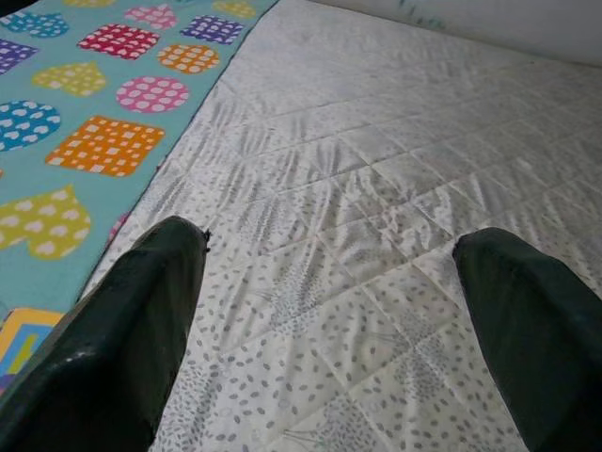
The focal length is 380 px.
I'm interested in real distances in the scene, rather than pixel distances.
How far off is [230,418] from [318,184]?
0.358 meters

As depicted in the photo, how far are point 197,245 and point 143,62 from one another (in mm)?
819

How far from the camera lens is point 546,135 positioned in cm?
84.4

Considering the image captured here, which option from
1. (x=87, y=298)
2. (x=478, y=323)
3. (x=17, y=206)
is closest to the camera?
(x=87, y=298)

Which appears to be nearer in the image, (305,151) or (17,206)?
(17,206)

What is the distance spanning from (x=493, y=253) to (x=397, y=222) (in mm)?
499

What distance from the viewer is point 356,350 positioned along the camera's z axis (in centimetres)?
42.3

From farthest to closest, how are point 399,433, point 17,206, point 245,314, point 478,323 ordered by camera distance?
1. point 17,206
2. point 245,314
3. point 399,433
4. point 478,323

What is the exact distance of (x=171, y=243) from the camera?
0.080m

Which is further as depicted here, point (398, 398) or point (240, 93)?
point (240, 93)

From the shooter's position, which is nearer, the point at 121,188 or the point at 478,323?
the point at 478,323

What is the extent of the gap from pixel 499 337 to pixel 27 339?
0.431m

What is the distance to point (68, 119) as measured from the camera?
24.79 inches

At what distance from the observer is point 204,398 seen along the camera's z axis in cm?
36.7

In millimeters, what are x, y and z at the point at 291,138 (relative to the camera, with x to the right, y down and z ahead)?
(-16, -149, 676)

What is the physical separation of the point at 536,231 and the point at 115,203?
634 mm

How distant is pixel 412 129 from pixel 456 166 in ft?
0.397

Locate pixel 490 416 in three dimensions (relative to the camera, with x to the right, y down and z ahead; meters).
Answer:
(0.196, 0.198, 0.396)

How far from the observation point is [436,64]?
3.322 ft

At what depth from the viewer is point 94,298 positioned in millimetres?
63

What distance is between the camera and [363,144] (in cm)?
69.9

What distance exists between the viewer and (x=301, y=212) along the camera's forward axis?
0.557 m

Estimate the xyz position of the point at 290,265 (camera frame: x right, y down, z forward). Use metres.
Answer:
(-0.013, 0.052, 0.490)
